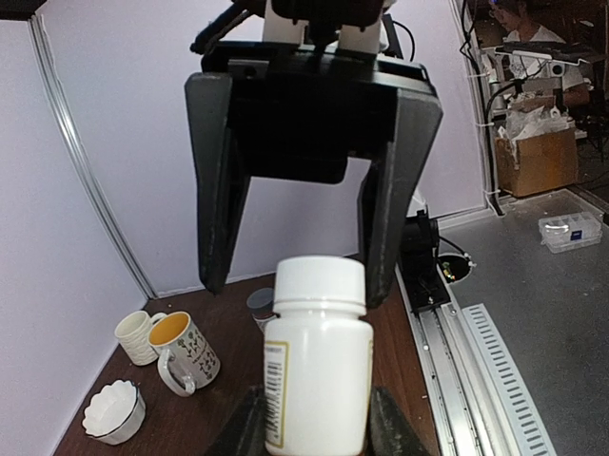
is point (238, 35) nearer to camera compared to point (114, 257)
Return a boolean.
True

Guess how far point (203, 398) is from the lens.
Approximately 0.479 metres.

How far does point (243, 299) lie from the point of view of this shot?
The camera is 0.722 metres from point (243, 299).

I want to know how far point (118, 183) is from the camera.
Depth: 0.777 metres.

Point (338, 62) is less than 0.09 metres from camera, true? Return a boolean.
False

